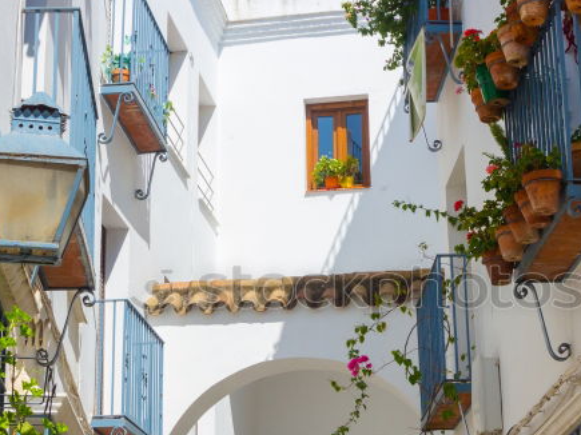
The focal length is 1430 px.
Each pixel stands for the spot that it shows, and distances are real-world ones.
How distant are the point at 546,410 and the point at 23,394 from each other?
116 inches

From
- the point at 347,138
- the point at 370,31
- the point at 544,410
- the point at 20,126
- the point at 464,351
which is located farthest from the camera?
the point at 347,138

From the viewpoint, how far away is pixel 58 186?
519 centimetres

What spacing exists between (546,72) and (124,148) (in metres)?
6.33

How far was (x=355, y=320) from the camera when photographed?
13959mm

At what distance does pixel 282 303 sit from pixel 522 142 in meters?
6.66

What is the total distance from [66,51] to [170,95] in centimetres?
563

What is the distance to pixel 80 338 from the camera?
11.0m

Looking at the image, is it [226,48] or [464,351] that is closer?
[464,351]

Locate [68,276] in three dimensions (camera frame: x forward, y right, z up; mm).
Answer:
(8233, -1266, -342)

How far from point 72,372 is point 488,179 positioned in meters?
4.33

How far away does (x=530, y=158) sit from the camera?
6.75 m

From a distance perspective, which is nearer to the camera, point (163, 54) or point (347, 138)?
point (163, 54)

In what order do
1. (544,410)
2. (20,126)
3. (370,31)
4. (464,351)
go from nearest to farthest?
(20,126), (544,410), (464,351), (370,31)

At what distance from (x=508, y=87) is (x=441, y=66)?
4.19 meters

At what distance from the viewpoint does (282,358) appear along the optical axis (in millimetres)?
13965

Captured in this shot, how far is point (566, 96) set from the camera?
7029 mm

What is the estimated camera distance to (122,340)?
12.4 m

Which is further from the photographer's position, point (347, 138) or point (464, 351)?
point (347, 138)

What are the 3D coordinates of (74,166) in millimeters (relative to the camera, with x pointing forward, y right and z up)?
(5199, -777, 183)

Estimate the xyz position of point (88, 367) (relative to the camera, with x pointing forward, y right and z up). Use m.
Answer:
(11.37, -1.60, -1.19)

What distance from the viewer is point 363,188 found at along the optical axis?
642 inches

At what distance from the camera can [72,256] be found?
786 cm
